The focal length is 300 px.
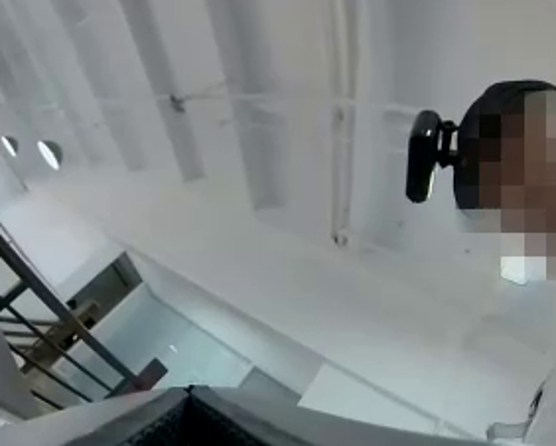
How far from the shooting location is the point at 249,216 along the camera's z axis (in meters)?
4.110

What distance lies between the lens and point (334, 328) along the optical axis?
2.806 m

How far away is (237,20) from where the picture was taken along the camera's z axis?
2.716 metres

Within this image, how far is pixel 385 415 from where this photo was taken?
224.4 cm

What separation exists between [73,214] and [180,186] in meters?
2.372

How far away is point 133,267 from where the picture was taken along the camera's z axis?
209.80 inches

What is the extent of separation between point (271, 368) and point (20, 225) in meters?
5.954

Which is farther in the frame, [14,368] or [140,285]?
[140,285]

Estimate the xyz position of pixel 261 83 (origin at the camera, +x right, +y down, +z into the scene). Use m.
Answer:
(-0.124, -1.449, 3.032)

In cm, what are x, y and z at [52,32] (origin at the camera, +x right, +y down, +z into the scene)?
(-357.2, -341.5, 368.7)

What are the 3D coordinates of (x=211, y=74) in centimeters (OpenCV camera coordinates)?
(-69.3, -175.1, 326.6)

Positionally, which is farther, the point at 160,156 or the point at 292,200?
the point at 160,156

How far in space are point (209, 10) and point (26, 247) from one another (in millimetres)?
5191

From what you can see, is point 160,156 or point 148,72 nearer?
point 148,72

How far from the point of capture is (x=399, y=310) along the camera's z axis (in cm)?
286.1

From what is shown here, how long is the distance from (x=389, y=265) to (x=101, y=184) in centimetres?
538.2

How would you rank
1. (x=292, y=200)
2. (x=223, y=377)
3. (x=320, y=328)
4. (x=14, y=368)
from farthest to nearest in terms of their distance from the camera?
(x=223, y=377) → (x=292, y=200) → (x=320, y=328) → (x=14, y=368)

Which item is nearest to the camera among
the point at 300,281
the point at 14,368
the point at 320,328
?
the point at 14,368

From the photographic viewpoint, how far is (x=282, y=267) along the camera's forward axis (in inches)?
134.39

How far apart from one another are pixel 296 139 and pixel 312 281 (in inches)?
59.17

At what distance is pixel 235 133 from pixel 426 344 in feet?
9.706

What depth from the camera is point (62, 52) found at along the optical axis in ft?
12.881

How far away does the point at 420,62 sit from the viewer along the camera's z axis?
2.139 m
